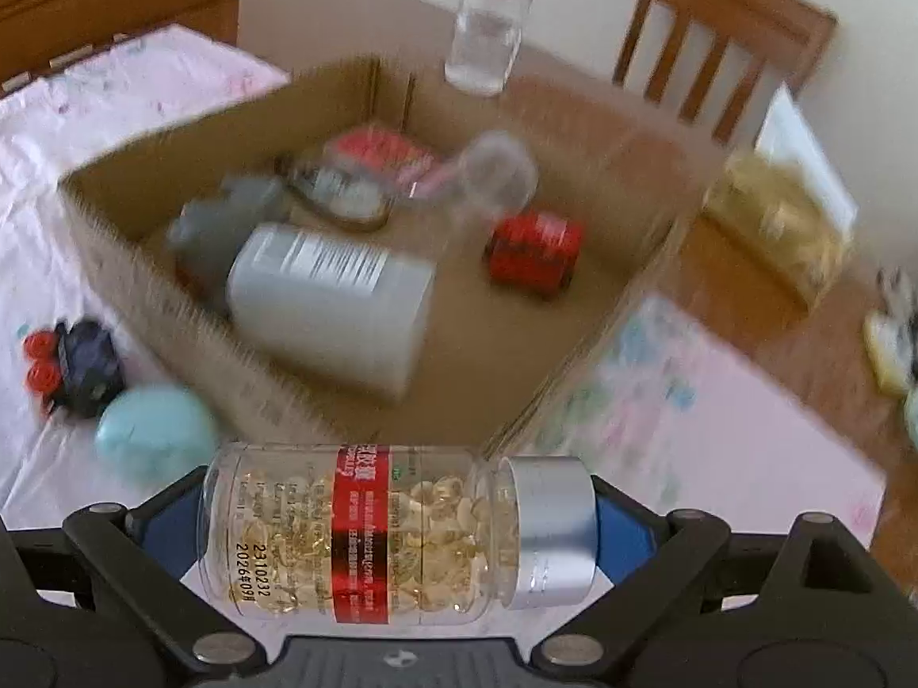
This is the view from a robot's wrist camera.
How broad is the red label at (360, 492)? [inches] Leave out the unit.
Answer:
0.4
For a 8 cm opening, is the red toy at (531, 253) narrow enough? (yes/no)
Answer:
yes
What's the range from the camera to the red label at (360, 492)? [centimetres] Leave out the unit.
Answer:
11.1
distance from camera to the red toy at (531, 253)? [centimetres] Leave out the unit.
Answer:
32.5
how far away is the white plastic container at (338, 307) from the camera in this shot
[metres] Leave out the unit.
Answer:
0.237
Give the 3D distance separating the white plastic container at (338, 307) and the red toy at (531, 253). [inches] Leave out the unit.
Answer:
5.4
